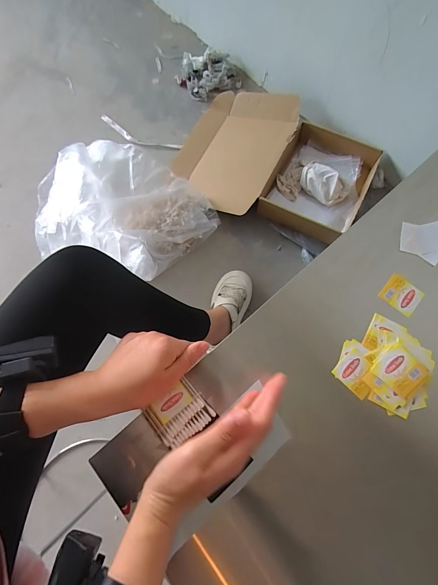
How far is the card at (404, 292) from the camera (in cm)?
35.5
